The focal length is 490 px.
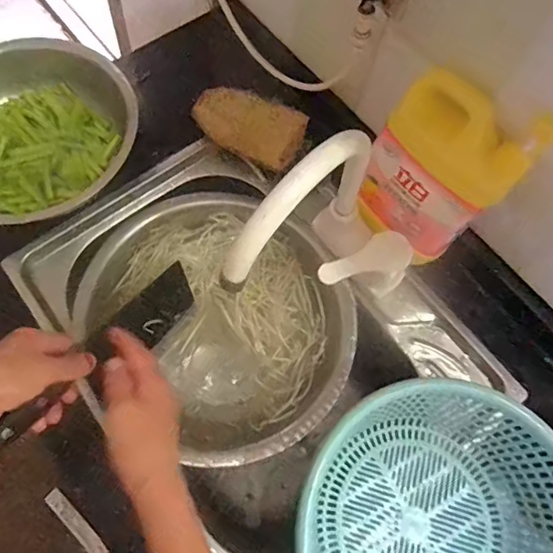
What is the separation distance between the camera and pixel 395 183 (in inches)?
22.36

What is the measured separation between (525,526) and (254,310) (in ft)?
1.209

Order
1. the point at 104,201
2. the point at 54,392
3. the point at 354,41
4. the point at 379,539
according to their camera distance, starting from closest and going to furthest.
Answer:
the point at 54,392 < the point at 379,539 < the point at 354,41 < the point at 104,201

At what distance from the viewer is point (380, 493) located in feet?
1.790

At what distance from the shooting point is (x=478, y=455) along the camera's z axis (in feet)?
1.817

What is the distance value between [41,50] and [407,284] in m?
0.596

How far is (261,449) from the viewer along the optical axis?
567 mm

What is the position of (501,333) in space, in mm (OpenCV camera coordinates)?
(286, 71, 649)

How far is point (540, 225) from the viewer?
1.870 feet

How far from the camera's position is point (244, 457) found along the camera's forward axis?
0.561 metres

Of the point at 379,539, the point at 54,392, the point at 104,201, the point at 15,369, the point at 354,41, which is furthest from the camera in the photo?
the point at 104,201

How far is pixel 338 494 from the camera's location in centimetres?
53.8

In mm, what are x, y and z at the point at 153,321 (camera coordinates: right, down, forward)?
(-137, 49, 545)

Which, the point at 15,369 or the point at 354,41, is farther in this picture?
the point at 354,41

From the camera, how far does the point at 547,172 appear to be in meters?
0.520

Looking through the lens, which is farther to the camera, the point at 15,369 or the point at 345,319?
the point at 345,319

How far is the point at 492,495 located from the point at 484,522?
0.093 feet

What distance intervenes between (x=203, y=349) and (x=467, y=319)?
1.135ft

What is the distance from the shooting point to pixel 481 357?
2.038 feet

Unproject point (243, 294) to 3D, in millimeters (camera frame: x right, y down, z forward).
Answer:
(-44, 23, 640)

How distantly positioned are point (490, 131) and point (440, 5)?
0.447 feet

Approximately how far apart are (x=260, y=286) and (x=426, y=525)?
32.3 cm

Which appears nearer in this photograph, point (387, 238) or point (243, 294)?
point (387, 238)
